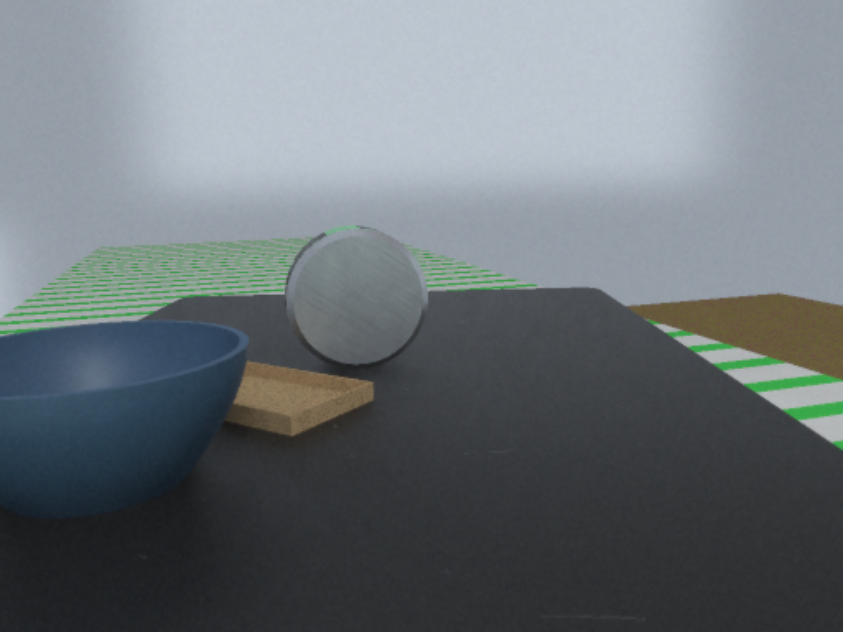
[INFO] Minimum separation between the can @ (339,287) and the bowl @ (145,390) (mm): 95
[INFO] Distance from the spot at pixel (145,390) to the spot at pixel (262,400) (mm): 147
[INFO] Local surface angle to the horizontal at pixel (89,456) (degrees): 63
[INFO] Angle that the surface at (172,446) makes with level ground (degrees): 60
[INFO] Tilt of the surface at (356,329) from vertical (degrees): 0
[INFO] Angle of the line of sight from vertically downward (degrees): 79
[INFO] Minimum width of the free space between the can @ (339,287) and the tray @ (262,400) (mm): 23
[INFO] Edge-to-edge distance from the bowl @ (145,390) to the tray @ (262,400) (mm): 27
